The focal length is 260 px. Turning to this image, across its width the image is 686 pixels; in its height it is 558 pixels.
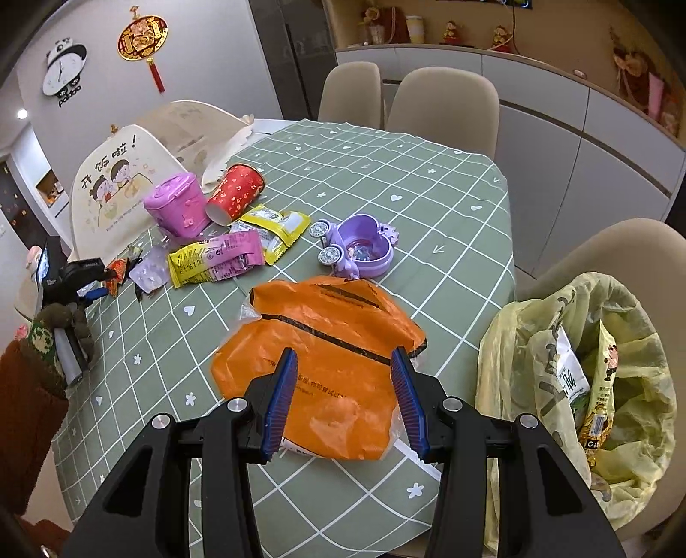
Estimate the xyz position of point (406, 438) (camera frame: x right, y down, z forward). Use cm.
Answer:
(4.2, 10.1, 15.7)

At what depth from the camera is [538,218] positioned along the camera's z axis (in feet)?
2.919

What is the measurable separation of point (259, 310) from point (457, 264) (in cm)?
18.7

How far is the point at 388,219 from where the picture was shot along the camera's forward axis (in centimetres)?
29.6

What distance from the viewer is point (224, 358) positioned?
184 millimetres

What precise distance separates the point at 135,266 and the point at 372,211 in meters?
0.394

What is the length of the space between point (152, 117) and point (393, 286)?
2.598 ft

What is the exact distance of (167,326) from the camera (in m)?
0.252

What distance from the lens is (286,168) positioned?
0.436 metres

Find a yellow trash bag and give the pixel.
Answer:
(600, 386)

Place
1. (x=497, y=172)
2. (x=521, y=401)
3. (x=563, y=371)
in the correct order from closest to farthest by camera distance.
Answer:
(x=521, y=401) < (x=563, y=371) < (x=497, y=172)

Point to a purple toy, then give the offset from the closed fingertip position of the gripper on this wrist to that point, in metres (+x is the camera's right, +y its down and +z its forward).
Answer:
(360, 249), offset (0.016, -0.077, 0.131)

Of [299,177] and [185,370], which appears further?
[299,177]

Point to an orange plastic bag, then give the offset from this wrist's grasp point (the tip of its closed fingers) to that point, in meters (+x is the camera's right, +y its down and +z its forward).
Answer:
(322, 369), offset (-0.016, 0.017, 0.044)

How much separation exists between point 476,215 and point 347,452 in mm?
282

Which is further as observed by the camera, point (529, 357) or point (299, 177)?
point (299, 177)

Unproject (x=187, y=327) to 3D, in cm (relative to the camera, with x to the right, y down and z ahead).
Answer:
(-16.9, 4.0, 24.7)

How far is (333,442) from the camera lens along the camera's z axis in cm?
14.5

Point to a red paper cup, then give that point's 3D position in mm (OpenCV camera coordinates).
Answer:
[236, 193], at (-157, -141, 345)

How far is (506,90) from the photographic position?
2.050 ft

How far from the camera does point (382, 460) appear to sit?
0.492ft
